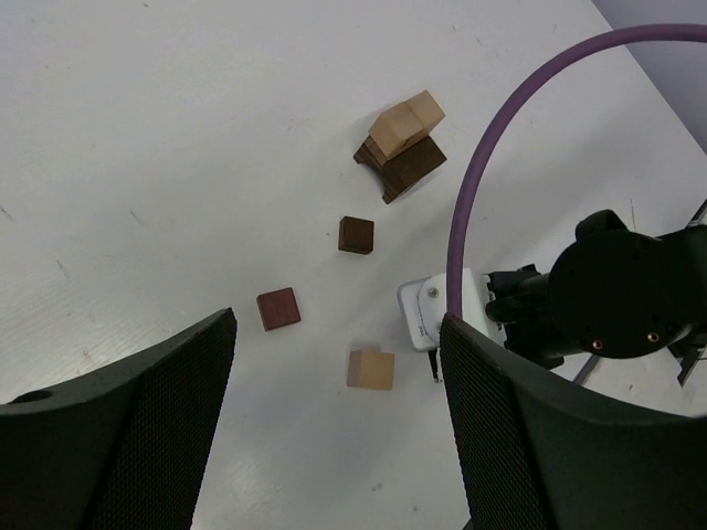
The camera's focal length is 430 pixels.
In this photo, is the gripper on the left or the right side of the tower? Left.
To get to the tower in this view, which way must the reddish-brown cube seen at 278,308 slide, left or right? Right.
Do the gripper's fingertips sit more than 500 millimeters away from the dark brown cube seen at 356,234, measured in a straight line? No.
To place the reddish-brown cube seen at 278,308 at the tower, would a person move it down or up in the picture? Up.
